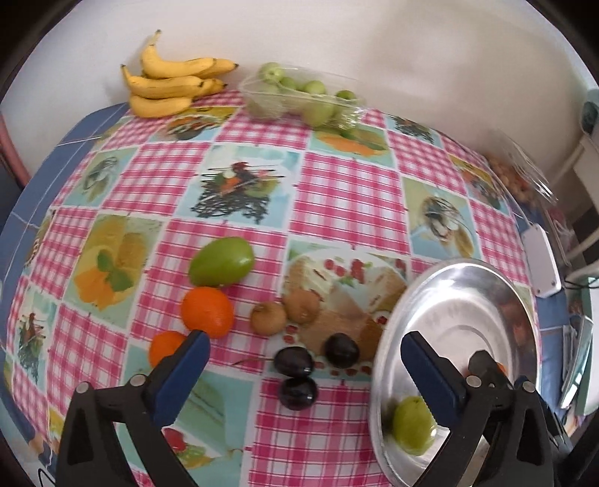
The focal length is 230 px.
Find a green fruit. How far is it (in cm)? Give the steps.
Location: (225, 261)
Opposite edges: (214, 239), (226, 285)
Size in the image = sqrt((226 - 214)^2 + (285 - 239)^2) = 48 px
Actual size: about 3.5 cm
Distance from the camera = focal length * actual size / size in the image = 230 * 3.5 / 48 = 16.8 cm
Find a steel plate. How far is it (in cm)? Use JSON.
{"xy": [462, 305], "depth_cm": 19.7}
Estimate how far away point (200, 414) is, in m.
0.14
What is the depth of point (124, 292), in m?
0.17
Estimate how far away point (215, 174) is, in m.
0.24
